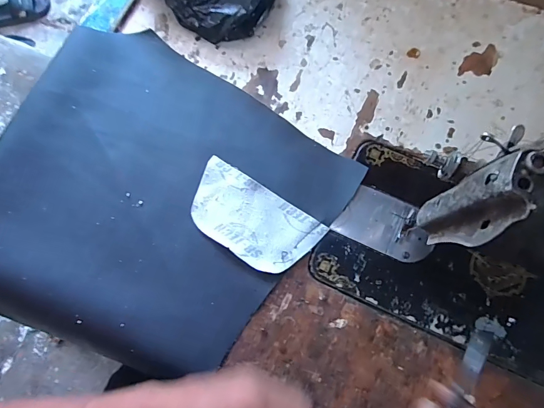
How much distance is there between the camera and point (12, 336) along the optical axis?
39.88 inches

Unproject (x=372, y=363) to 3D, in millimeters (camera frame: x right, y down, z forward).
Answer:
(103, 164, 377)

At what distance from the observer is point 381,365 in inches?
14.83

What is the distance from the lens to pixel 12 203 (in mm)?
388

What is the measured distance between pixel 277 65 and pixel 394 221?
0.241m

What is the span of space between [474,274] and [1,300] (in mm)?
510

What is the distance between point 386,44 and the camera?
463 mm

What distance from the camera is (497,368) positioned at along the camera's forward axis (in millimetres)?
382

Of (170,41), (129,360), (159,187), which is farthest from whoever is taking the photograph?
(170,41)

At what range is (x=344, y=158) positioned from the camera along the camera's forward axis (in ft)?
1.399

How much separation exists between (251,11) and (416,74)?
0.217 meters

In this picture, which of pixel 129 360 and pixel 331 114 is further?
pixel 331 114

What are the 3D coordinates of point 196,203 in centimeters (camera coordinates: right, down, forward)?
(-8.8, -0.1, 40.8)

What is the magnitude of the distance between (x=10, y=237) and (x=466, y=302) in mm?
500

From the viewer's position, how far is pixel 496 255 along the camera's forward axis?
40.7 centimetres

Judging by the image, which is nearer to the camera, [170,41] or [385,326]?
[385,326]

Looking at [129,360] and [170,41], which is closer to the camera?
[129,360]

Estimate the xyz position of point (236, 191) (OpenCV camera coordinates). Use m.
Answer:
(-0.041, -0.014, 0.414)

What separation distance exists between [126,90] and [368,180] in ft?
1.042

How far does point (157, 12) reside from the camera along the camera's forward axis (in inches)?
18.74

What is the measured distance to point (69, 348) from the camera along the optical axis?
1.036 m

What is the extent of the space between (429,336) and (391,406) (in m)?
0.080

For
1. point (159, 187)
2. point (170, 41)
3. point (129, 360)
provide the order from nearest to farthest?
point (129, 360) → point (159, 187) → point (170, 41)
